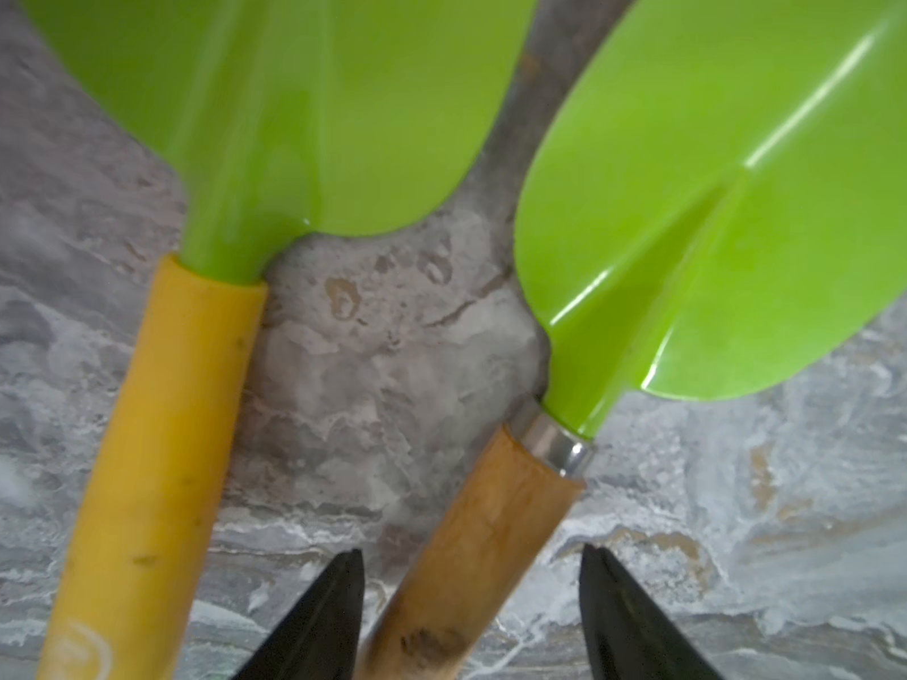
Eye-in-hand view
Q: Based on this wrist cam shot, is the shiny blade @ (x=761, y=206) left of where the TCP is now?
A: no
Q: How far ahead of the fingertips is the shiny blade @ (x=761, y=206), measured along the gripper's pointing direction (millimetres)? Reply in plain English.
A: It's 9 mm.
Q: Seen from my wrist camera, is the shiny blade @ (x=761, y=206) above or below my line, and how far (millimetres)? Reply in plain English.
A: Roughly 78 mm up.
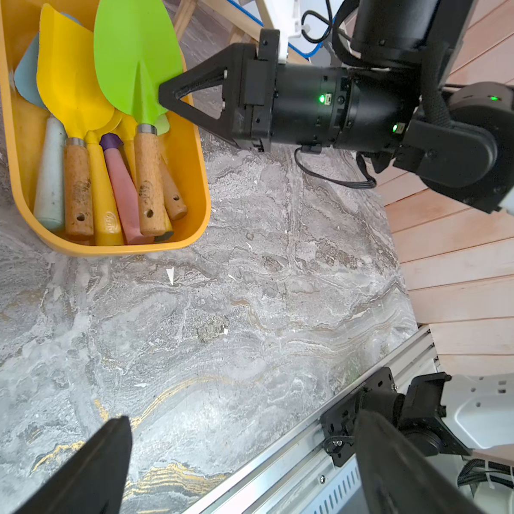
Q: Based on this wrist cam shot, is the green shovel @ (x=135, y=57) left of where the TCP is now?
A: yes
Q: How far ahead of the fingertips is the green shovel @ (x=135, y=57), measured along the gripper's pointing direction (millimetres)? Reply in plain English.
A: It's 224 mm.
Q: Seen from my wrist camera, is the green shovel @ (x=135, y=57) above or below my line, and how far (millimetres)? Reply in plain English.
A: Roughly 123 mm up.
